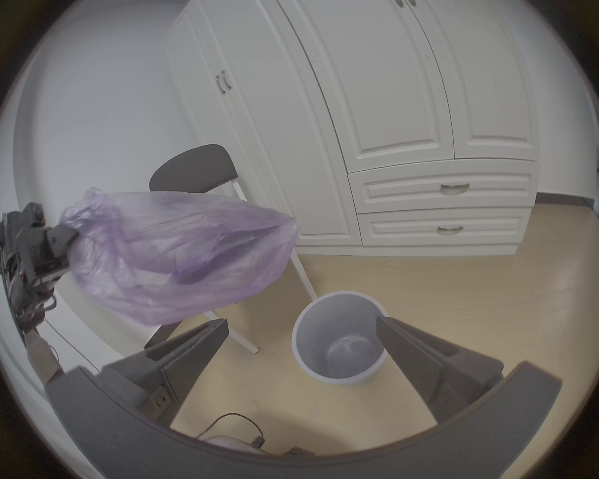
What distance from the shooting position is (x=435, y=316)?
430mm

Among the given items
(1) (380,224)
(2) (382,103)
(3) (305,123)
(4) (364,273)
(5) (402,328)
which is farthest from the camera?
(4) (364,273)

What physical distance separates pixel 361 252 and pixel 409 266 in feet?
0.818

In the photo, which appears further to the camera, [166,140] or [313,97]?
[166,140]

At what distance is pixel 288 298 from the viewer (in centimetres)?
77.9

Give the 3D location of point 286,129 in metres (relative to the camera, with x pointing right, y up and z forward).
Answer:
(-0.055, 0.452, 0.583)

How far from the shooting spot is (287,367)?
1.610 feet

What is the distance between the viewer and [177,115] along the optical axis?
2.641 feet

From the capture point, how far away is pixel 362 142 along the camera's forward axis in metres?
0.497

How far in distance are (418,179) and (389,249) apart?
1.189 ft

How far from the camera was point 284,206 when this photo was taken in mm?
850

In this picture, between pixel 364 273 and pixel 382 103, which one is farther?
pixel 364 273

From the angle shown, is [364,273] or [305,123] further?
[364,273]

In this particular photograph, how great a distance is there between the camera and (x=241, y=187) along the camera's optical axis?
2.951 feet

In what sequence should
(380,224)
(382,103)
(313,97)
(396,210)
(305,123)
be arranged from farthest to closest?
1. (380,224)
2. (396,210)
3. (305,123)
4. (313,97)
5. (382,103)

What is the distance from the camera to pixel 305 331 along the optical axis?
0.396 meters

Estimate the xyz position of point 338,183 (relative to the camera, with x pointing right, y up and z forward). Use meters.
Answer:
(0.161, 0.236, 0.637)

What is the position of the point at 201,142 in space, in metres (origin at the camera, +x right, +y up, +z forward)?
(-0.610, 0.604, 0.809)

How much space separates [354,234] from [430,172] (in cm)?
42.8

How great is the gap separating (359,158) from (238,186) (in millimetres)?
547

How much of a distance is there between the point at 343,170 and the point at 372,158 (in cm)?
12.3

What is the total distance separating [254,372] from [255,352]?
0.274 ft

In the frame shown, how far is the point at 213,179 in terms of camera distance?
642mm
